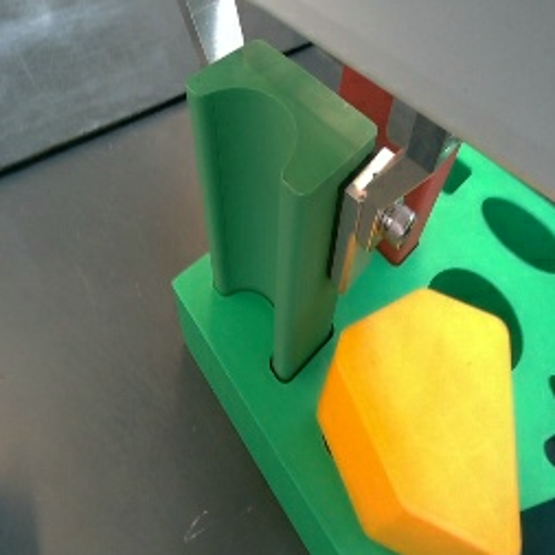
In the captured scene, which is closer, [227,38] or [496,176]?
[227,38]

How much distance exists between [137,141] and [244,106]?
23.0 centimetres

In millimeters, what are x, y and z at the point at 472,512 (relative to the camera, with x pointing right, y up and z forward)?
(56, -50, 98)

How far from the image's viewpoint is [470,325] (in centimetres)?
12.6

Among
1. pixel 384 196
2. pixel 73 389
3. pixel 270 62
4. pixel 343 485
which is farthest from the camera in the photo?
pixel 73 389

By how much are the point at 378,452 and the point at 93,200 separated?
0.871 feet

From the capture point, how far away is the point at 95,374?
21.2 centimetres

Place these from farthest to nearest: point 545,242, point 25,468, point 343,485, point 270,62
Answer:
point 545,242 > point 25,468 > point 343,485 > point 270,62

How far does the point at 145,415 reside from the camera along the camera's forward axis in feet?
0.665

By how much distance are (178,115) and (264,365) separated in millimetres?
243

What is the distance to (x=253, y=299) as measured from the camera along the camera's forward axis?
0.610 feet

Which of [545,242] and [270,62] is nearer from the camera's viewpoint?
[270,62]

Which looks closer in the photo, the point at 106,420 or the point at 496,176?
the point at 106,420

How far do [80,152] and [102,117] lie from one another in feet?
0.103

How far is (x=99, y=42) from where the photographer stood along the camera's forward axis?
1.007 ft

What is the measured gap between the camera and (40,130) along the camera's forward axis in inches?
11.33

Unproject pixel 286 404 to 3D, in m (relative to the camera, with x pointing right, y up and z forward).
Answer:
(0.004, -0.045, 0.160)

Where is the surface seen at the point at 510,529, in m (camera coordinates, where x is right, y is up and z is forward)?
(0.065, -0.053, 0.096)

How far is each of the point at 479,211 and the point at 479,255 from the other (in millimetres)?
31

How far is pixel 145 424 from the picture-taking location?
0.200 m

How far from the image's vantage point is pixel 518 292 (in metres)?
0.201

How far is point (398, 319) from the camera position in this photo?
0.125 meters

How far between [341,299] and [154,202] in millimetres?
173
